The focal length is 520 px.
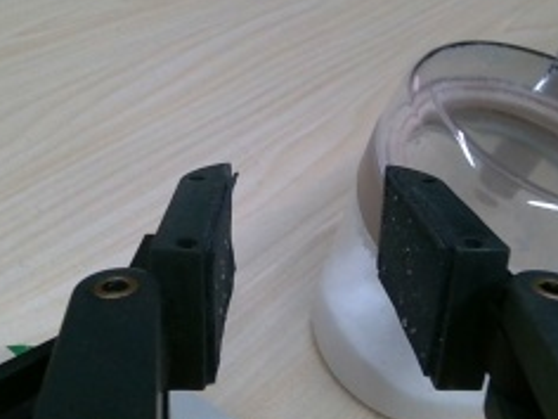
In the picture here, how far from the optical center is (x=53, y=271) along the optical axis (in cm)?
20.3

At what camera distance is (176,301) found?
0.262 ft

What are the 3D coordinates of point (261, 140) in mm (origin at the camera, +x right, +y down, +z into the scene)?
(-9, -35, 265)

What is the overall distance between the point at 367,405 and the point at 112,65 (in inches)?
8.77

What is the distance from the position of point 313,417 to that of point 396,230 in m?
0.11

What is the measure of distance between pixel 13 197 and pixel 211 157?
0.09 meters

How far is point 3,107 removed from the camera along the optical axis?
0.841ft

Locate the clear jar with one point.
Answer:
(530,245)

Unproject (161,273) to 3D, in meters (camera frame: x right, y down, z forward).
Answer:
(-0.018, 0.010, 0.079)

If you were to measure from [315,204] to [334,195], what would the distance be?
1.2 centimetres

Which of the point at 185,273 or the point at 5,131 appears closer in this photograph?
the point at 185,273

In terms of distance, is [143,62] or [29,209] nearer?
[29,209]

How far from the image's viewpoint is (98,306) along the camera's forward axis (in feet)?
0.23

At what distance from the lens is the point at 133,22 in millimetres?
316

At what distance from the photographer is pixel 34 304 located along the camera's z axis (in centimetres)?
19.3

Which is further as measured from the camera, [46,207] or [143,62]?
[143,62]

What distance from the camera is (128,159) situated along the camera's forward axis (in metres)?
0.25

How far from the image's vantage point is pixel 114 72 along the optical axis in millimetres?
284
